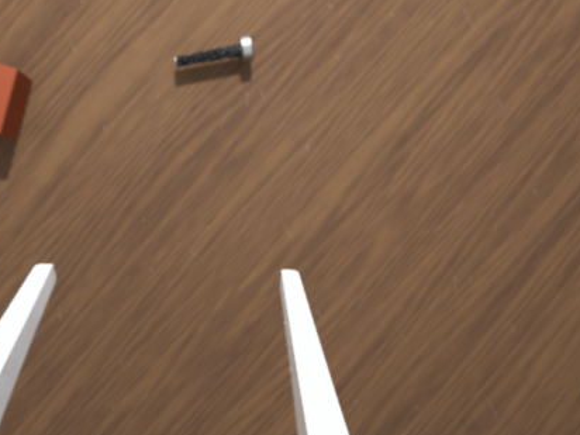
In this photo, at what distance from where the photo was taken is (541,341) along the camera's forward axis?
320 mm

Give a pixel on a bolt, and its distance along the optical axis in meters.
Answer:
(220,54), 0.273 meters

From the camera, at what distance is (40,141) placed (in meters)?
0.263

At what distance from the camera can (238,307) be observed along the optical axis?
0.934ft

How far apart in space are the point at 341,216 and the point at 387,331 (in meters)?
0.080

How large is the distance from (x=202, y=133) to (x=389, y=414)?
0.216 metres

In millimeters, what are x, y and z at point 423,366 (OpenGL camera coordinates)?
(84, -96, -306)

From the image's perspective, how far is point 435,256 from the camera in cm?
30.8

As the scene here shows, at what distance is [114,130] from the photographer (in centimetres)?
27.1

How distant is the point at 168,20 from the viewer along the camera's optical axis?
27.7cm

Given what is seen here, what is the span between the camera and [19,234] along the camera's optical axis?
0.260 metres

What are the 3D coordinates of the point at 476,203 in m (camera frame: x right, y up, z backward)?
(0.118, 0.009, -0.312)

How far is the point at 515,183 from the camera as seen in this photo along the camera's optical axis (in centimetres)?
31.7

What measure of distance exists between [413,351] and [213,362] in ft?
0.421

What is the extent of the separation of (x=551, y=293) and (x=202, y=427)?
9.49 inches
